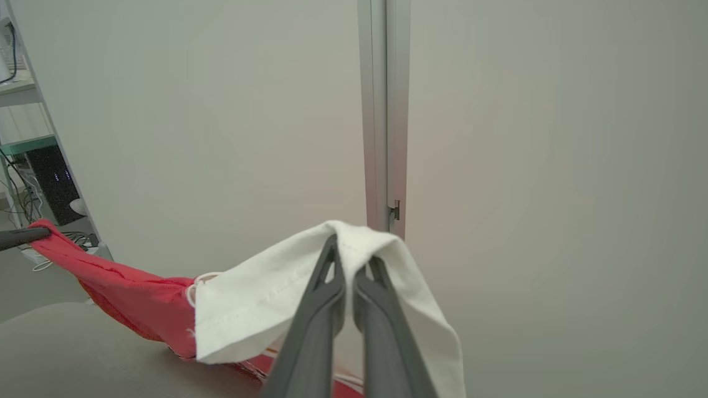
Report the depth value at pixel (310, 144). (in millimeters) About 495mm.
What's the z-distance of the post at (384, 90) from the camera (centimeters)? The post at (384, 90) sits about 42.5cm away.
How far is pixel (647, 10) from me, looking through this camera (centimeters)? 29.3cm.
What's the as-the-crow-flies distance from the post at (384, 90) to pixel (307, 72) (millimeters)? ~122mm
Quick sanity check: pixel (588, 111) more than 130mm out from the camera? yes
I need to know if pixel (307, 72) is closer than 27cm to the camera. no
